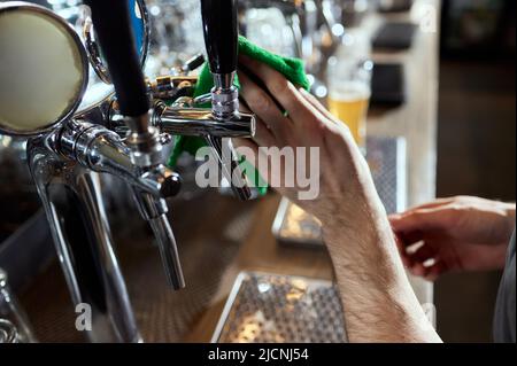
1. From the image, estimate how long the glass of beer really is. Use a full sentence.
A ruler laid along the glass of beer would read about 21.6 cm.
2. Find the distance between the glass of beer at (350, 85) and the stainless steel drip tray at (280, 311). Use a full sentence.
The glass of beer at (350, 85) and the stainless steel drip tray at (280, 311) sit about 52.9 cm from each other.
3. What's the minimum gripper opening that fits around the glass of beer? Tell me briefly.
Width-wise, the glass of beer comes in at 7.4 cm.
